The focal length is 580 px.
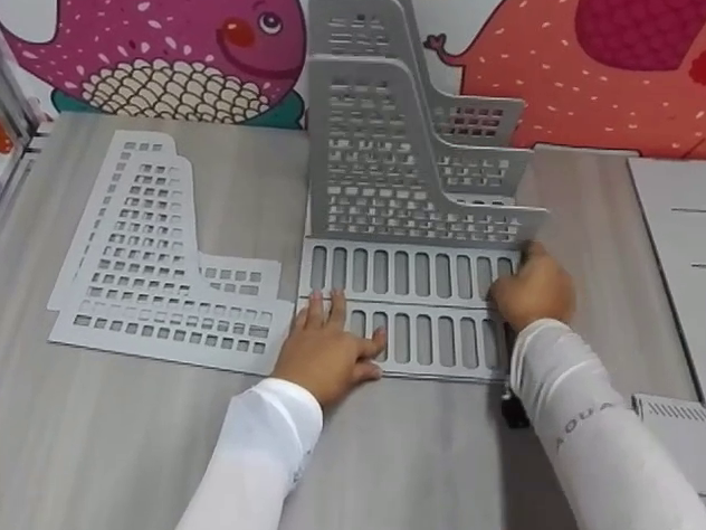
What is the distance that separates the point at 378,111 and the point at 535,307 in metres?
0.245

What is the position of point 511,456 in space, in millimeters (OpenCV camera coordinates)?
(152, 183, 580)

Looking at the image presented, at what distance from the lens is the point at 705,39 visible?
25.16 inches

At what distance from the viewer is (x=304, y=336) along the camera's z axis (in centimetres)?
55.8

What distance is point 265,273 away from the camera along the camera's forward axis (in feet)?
2.183

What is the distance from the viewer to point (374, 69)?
18.59 inches

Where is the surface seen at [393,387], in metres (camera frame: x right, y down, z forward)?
(0.041, 0.124, 0.606)

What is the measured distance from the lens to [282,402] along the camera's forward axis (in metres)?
0.469

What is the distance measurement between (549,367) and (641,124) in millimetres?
402

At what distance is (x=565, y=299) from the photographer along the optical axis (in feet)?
2.008

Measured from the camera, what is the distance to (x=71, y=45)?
2.275 ft

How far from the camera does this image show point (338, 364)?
1.766ft

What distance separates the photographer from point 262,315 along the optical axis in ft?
2.083

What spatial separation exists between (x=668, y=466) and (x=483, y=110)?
18.32 inches

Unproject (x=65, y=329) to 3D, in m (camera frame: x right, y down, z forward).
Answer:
(-0.312, 0.070, 0.615)

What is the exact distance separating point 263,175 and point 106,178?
0.202 m

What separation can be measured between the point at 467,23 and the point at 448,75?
0.234 feet
